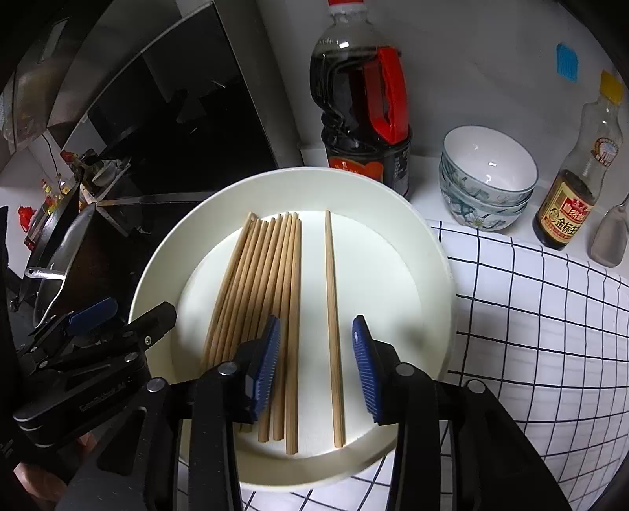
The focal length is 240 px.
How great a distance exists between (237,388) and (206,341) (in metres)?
0.170

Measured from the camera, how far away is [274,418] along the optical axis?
172 mm

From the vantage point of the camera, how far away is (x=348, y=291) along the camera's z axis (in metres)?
0.222

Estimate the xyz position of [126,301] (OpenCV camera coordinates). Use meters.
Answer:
(-0.236, 0.041, 0.231)

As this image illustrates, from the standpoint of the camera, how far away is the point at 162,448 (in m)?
0.042

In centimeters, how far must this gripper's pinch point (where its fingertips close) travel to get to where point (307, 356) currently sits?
8.0

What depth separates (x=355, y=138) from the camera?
8.25 inches

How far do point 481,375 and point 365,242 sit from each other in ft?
0.587

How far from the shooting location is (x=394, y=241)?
0.741 feet

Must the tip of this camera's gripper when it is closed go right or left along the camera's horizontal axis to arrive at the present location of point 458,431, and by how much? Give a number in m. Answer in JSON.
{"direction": "right", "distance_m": 0.045}

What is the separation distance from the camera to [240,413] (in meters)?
0.064

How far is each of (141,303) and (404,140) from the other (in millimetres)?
318

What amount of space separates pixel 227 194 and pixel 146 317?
0.178 m

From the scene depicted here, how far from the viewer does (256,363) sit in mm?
81

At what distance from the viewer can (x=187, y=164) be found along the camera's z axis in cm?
34.0

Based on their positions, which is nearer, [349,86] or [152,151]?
[349,86]

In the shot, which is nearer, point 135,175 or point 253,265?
point 253,265

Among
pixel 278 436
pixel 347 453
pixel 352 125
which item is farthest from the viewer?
pixel 352 125

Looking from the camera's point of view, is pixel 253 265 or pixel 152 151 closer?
pixel 253 265

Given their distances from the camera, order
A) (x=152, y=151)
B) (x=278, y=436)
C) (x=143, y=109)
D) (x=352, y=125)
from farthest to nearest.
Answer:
(x=152, y=151), (x=143, y=109), (x=352, y=125), (x=278, y=436)

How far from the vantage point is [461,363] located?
18.2cm

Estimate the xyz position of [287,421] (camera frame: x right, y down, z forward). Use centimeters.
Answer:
(-2.4, 12.6, 16.9)

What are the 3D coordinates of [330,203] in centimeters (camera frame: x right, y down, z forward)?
(1.6, -7.1, 26.0)

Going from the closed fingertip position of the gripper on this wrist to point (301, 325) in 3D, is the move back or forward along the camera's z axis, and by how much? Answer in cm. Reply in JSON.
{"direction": "forward", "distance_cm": 8.5}

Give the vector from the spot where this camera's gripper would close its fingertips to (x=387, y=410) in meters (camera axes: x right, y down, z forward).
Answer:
(0.022, 0.009, -0.064)

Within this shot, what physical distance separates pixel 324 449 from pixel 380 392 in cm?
13.1

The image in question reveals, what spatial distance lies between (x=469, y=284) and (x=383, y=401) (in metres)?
0.202
